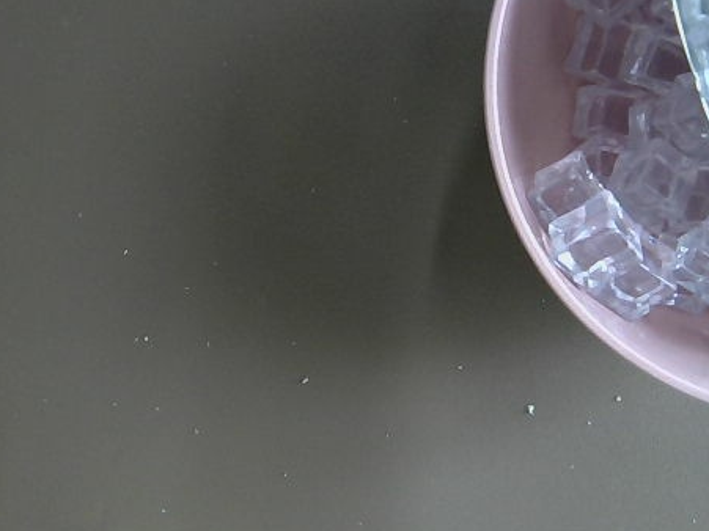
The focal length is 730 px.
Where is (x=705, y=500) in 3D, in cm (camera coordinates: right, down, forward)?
(15.3, 10.2, 31.1)

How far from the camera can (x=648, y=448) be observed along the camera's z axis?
1.025 feet

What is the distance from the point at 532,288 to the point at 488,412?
5.8 centimetres

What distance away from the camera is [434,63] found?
31.2 centimetres

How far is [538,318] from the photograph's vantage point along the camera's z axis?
314mm

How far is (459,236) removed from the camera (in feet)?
1.034

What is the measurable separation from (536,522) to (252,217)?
0.185 m

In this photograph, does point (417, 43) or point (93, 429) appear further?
point (93, 429)

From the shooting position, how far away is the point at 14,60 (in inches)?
13.07

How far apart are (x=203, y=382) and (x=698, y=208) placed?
0.218m

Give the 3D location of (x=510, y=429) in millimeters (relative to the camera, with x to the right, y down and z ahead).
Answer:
(69, 72, 318)

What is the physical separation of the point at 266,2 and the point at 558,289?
189mm

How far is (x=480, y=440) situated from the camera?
320 mm

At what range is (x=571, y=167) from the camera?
0.259 meters

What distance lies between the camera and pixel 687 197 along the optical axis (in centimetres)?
24.8

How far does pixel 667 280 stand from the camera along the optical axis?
25.1 cm

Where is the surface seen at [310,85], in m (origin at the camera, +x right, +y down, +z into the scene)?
(-0.019, -0.079, 0.318)

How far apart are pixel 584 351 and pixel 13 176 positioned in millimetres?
266

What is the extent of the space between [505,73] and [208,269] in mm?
164
